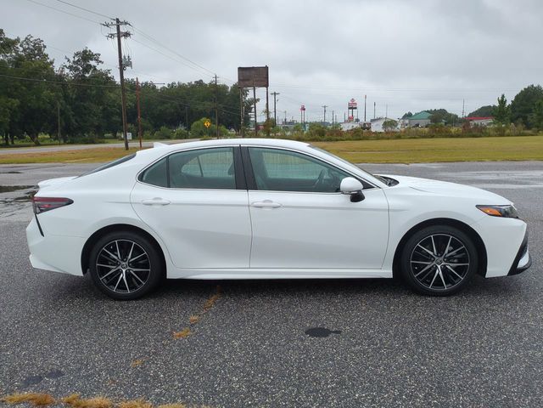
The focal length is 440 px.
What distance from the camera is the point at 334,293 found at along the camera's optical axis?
171 inches

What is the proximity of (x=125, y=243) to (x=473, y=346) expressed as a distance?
305 cm

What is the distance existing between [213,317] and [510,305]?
2.65 metres

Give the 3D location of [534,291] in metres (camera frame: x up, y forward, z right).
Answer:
(-0.84, 4.32, 2.56)

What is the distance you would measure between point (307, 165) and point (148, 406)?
254cm

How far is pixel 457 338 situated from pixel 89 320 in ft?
9.88

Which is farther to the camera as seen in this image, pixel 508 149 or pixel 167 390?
pixel 508 149

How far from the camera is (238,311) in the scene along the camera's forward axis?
3.95 meters

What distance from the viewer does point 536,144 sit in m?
33.9

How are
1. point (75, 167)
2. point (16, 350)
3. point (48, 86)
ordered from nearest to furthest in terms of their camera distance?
point (16, 350) < point (75, 167) < point (48, 86)

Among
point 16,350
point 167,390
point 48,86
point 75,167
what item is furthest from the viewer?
point 48,86

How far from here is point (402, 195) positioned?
4.14m

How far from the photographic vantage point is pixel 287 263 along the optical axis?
13.6 feet

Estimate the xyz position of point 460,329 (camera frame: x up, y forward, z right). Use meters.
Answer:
(-0.99, 3.53, 1.50)

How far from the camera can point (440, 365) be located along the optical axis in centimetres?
299

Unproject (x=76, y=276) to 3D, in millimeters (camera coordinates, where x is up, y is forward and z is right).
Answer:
(-826, 5062, -2218)

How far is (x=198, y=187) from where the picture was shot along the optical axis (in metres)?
4.22

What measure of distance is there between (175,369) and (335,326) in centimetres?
132

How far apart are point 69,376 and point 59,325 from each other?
899 millimetres

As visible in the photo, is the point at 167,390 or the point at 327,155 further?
the point at 327,155

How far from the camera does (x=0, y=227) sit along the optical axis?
764cm

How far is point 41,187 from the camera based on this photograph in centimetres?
453

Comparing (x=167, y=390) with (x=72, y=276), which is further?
(x=72, y=276)
